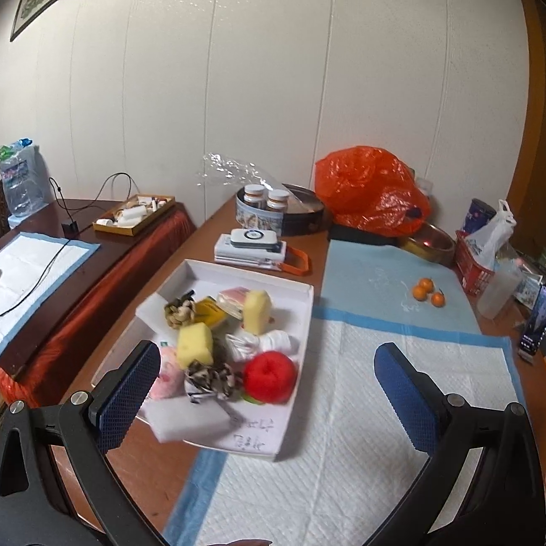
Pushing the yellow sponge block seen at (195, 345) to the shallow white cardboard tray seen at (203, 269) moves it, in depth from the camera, farther
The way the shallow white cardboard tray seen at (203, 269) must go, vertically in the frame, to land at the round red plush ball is down.
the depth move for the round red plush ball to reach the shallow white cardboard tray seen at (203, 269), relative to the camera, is farther
